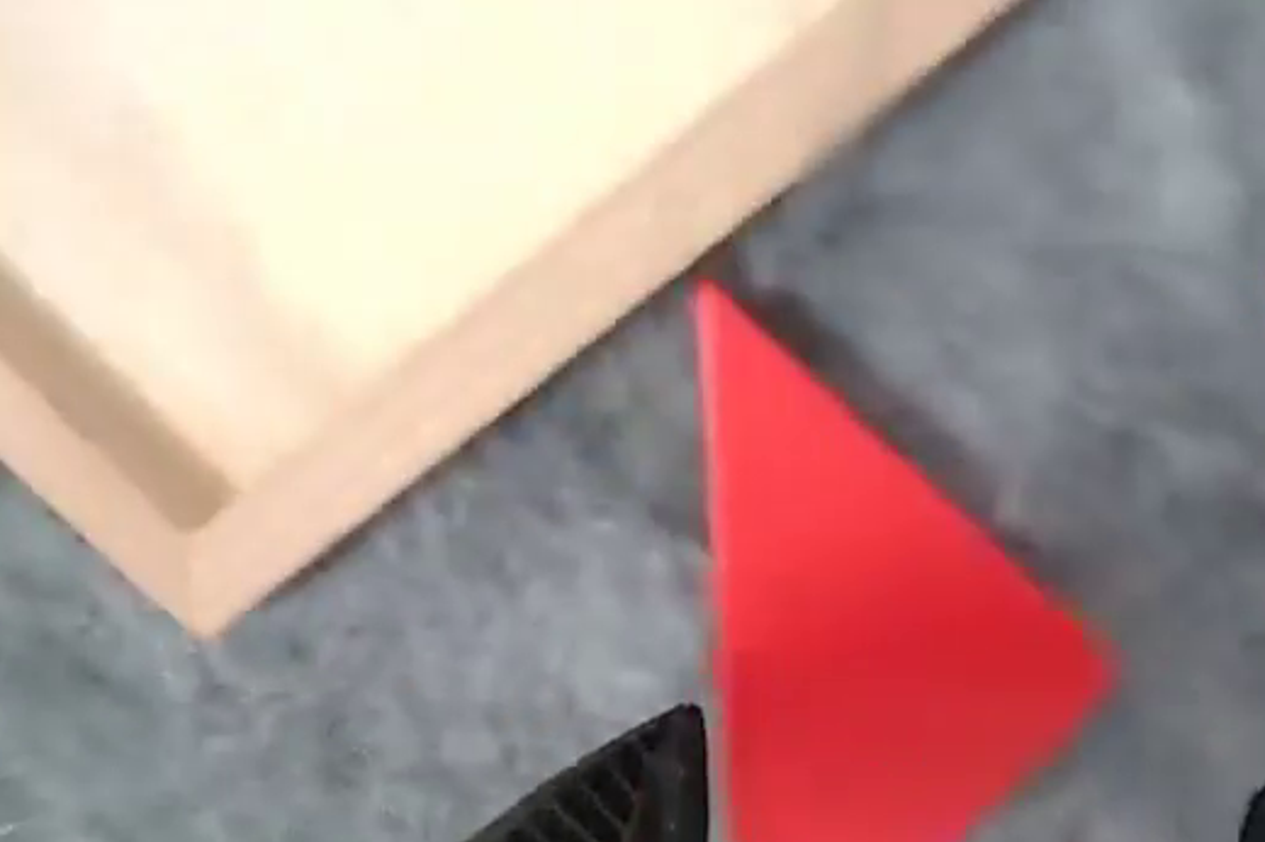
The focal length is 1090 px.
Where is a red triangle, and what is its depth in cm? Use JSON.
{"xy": [898, 675], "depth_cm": 13.4}
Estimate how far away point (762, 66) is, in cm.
11.5
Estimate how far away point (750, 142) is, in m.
0.110
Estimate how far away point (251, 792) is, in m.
0.145
